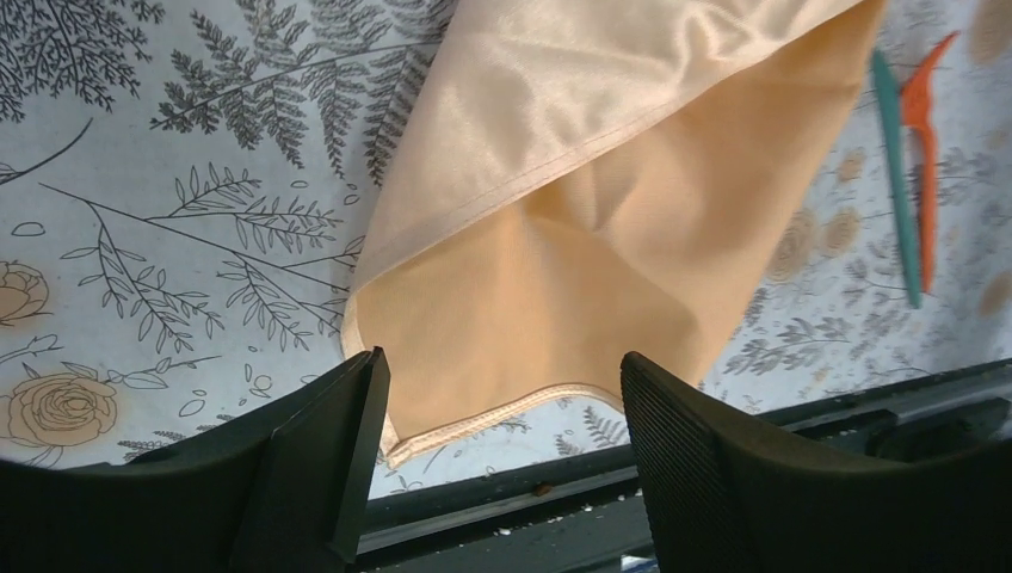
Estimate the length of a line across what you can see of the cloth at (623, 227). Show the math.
True size ≈ 13.6 cm
Endpoints: (403, 139), (757, 281)
Size in the image = √((757 - 403)² + (281 - 139)²) = 381 px
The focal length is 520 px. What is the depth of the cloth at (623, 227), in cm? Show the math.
Distance from the camera = focal length · true size / size in the image = 520 · 13.6 / 381 = 18.6 cm
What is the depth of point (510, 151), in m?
0.16
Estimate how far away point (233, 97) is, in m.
0.15
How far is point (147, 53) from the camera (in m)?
0.14
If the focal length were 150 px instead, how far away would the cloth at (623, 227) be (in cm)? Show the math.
Distance from the camera = focal length · true size / size in the image = 150 · 13.6 / 381 = 5.4 cm
